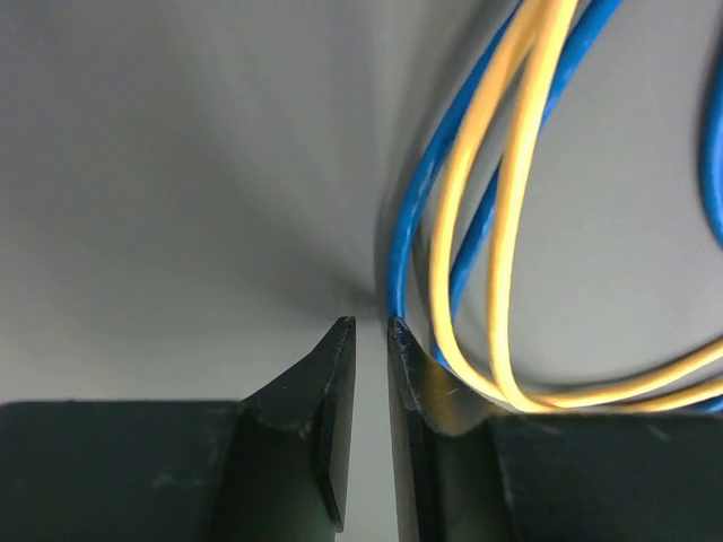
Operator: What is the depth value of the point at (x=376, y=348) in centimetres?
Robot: 16.4
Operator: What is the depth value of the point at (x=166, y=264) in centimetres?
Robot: 13.0
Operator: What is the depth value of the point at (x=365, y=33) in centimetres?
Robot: 10.6
